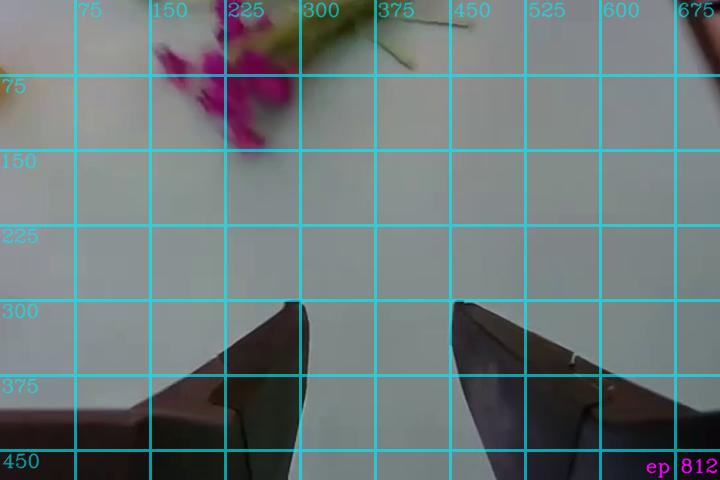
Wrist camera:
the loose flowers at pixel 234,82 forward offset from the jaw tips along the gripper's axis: 222 mm
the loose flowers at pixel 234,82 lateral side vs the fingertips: Left
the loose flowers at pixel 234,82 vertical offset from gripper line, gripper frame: Up: 59 mm
